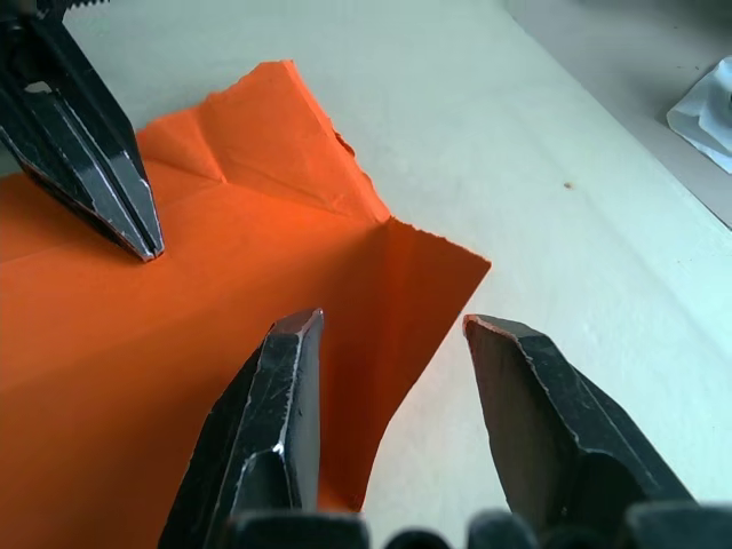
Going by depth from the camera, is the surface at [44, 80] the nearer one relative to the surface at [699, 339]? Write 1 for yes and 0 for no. 1
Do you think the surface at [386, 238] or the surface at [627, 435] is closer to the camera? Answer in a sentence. Between the surface at [386, 238] and the surface at [627, 435], the one more in the foreground is the surface at [627, 435].
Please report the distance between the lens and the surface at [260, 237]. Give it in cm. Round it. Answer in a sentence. The z-distance from the camera to the surface at [260, 237] is 15 centimetres.
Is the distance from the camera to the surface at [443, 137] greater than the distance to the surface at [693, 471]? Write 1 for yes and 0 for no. 1
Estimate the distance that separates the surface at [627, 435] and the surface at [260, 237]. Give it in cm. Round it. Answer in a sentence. As the crow flies, the surface at [627, 435] to the surface at [260, 237] is 11 centimetres.
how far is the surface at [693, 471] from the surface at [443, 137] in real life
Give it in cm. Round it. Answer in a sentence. The vector from the surface at [443, 137] to the surface at [693, 471] has a length of 15 centimetres.
